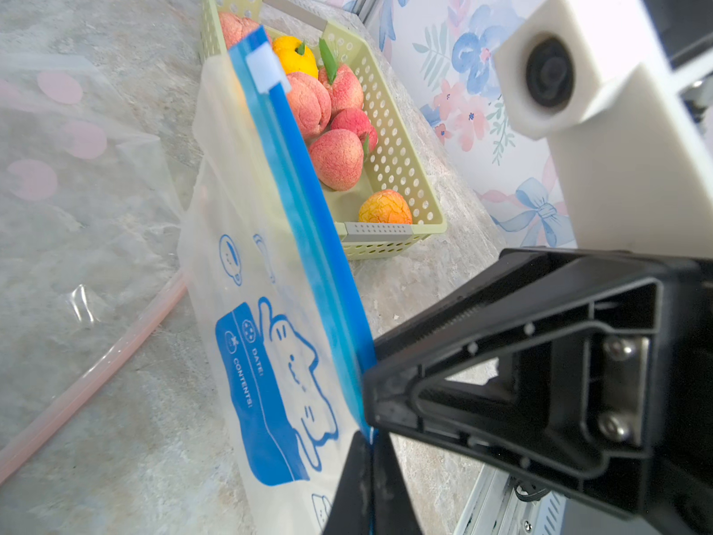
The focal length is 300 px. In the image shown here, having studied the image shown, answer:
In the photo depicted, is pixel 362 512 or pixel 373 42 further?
pixel 373 42

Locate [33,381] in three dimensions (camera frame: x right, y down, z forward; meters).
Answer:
(-0.183, 0.061, 0.179)

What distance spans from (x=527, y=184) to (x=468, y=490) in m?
0.515

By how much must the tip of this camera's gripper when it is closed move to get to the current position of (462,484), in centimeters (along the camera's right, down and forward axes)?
(10.4, 15.6, 20.4)

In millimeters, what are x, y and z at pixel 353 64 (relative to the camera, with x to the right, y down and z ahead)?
(-3, -270, 431)

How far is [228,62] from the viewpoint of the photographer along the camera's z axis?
10.0 centimetres

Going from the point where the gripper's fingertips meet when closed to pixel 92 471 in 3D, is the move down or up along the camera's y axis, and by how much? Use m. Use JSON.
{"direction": "down", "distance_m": 0.056}

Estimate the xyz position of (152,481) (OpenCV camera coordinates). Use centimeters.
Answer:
(-12.3, 12.1, 18.7)

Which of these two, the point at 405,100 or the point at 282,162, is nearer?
the point at 282,162

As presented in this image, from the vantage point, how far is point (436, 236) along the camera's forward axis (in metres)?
0.460

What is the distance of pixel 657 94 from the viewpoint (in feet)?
0.235

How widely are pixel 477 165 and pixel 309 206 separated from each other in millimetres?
635

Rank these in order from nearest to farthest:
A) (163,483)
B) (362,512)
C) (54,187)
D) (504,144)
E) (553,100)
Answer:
(362,512), (553,100), (163,483), (54,187), (504,144)

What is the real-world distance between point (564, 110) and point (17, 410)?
0.928 ft

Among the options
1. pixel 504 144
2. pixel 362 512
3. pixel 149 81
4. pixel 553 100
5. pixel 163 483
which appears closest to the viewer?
pixel 362 512

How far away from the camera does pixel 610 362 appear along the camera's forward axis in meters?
0.071

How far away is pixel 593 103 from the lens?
78mm

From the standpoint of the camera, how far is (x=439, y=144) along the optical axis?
0.602m

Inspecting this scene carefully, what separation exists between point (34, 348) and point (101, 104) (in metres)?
0.195

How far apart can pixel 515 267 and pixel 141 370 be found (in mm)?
233

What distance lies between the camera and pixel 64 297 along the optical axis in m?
0.202

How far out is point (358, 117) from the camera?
375mm

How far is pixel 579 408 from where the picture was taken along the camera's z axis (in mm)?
75

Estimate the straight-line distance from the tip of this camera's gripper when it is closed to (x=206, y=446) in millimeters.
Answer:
166

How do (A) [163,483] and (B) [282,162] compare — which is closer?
(B) [282,162]

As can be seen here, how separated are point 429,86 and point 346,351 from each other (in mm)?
703

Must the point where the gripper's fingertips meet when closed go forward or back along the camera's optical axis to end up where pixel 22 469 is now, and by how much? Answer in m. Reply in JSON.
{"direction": "forward", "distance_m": 0.070}
